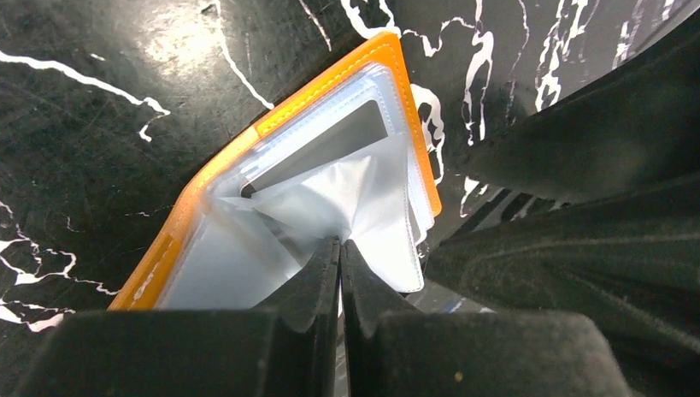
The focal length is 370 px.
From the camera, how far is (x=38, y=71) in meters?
0.078

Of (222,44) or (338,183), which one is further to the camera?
(338,183)

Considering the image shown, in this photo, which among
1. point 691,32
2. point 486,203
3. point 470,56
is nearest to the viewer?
point 691,32

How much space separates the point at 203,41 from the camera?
0.096 metres

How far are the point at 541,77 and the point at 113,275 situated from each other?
23.4cm

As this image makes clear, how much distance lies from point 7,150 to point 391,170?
110mm

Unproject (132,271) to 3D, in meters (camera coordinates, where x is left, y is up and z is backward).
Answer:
(0.067, -0.023, -0.112)

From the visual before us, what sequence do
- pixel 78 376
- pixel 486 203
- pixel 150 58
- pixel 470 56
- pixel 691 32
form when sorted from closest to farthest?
pixel 78 376 → pixel 150 58 → pixel 691 32 → pixel 470 56 → pixel 486 203

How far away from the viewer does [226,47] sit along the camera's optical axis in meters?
0.101

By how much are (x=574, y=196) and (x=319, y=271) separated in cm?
11.3

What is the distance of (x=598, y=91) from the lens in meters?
0.128

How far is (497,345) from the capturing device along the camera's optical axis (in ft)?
0.104

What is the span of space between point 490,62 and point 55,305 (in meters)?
0.196

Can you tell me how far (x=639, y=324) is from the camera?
85 mm

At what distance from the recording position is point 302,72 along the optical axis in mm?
119

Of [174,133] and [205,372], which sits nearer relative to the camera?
[205,372]

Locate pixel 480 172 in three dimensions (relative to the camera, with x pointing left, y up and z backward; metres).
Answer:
(-0.058, 0.011, -0.164)

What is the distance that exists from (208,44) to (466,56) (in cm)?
11.6

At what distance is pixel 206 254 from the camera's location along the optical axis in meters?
0.117

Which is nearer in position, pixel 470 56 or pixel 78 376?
pixel 78 376

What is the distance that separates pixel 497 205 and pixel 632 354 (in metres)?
0.177

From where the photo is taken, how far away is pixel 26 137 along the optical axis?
82 mm

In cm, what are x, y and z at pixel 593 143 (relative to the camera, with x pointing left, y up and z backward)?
(-9.0, 2.0, -13.7)
